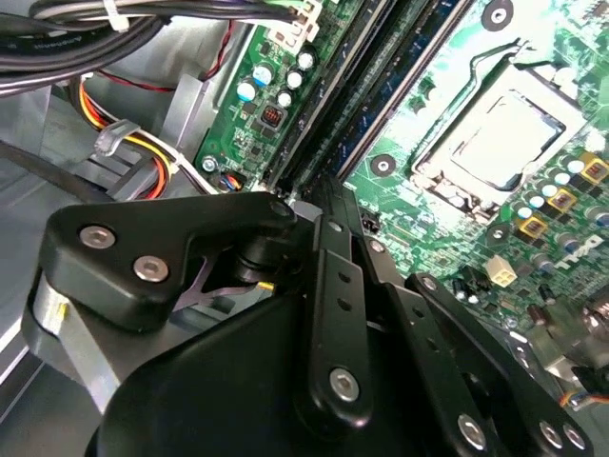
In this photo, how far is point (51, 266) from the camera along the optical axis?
0.230 ft

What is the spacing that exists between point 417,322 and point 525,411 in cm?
2.8

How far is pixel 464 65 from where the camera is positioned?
0.514 feet

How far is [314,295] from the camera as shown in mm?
84

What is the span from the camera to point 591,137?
16.9 centimetres

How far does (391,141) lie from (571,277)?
13.9 cm

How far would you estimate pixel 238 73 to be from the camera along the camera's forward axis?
6.39 inches

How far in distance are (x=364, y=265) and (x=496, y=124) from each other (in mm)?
100

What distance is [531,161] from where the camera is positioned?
0.173 m

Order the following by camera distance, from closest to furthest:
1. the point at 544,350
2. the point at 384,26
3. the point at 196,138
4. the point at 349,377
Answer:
the point at 349,377, the point at 384,26, the point at 196,138, the point at 544,350

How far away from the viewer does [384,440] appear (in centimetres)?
6.6

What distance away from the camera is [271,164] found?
178 millimetres

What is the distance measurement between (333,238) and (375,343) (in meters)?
0.035

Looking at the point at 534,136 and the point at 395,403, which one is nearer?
the point at 395,403

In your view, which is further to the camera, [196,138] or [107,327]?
[196,138]

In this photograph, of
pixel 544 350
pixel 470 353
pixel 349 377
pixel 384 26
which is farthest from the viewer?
pixel 544 350

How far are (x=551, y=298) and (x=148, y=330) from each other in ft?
0.731

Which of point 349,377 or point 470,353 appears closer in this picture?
point 349,377

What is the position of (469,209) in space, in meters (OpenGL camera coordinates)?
(0.085, 0.008, -0.191)

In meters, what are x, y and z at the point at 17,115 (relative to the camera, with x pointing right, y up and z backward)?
(-0.102, 0.039, -0.133)

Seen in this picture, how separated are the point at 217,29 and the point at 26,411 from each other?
19.1 cm

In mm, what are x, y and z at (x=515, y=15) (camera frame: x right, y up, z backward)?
(83, 82, -146)

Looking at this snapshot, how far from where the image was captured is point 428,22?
0.144 m
